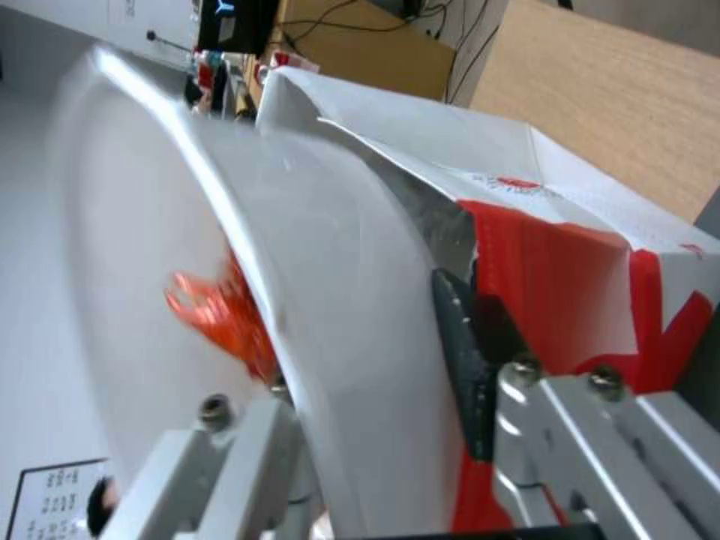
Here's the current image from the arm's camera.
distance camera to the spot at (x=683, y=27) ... 94 centimetres
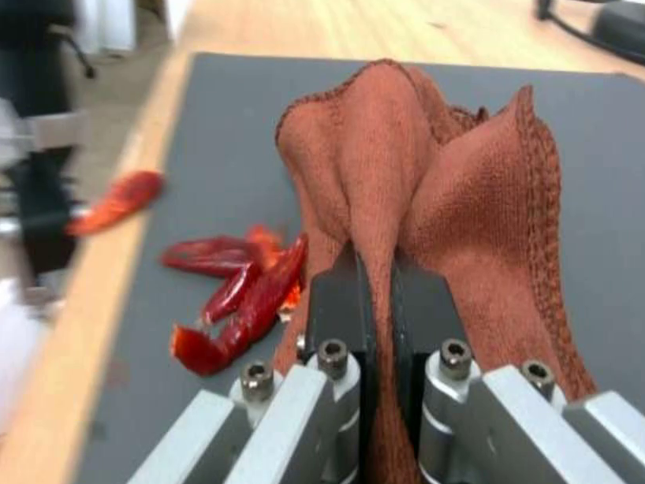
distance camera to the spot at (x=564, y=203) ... 21 centimetres
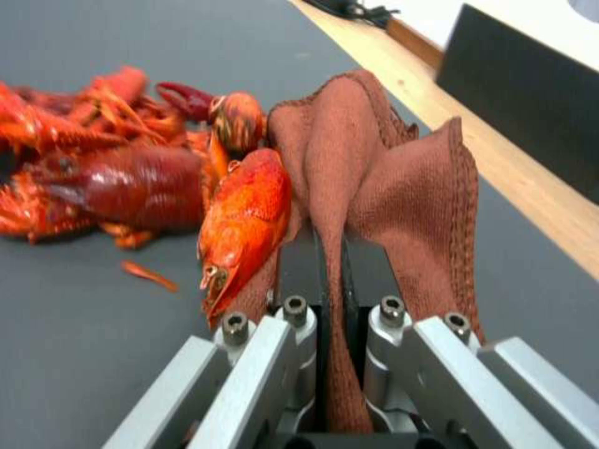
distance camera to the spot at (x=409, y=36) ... 53 centimetres
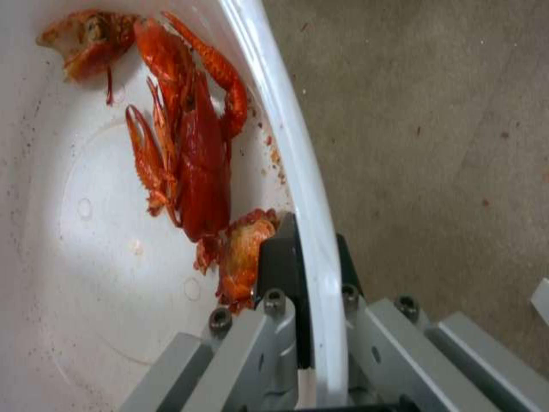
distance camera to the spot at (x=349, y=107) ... 70 centimetres
